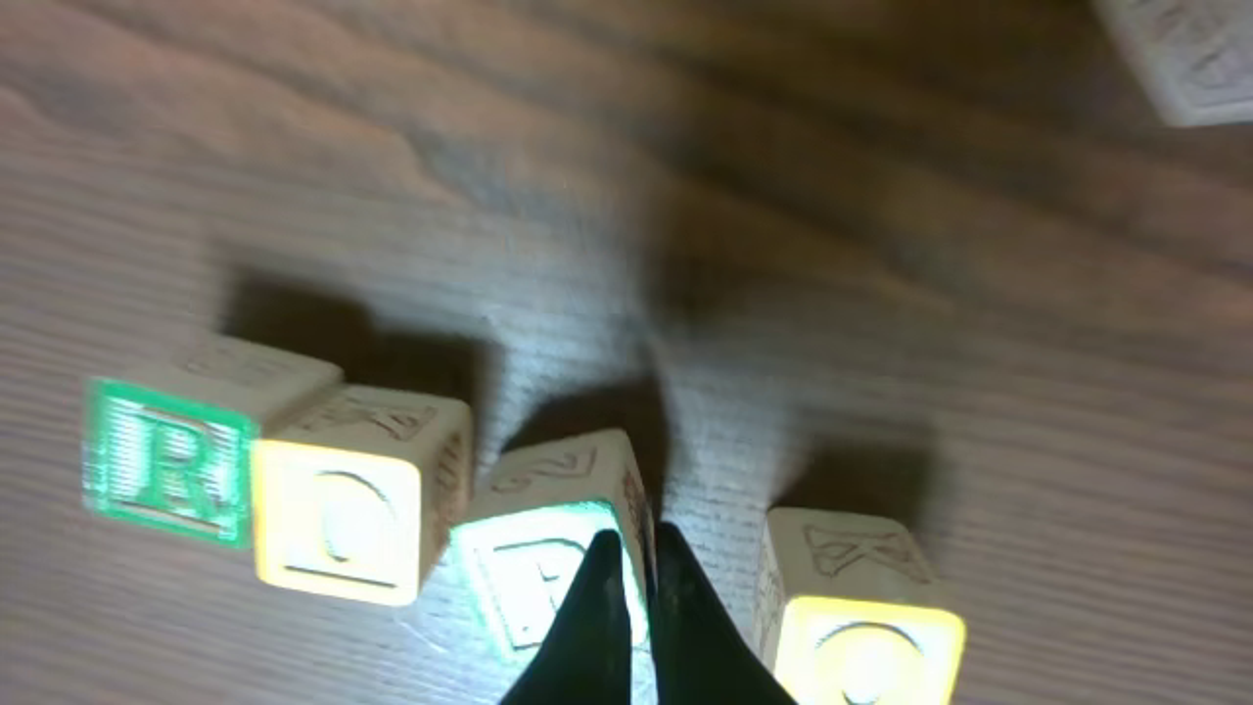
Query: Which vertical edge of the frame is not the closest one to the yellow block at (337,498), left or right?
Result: Right.
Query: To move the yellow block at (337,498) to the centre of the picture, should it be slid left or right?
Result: Right.
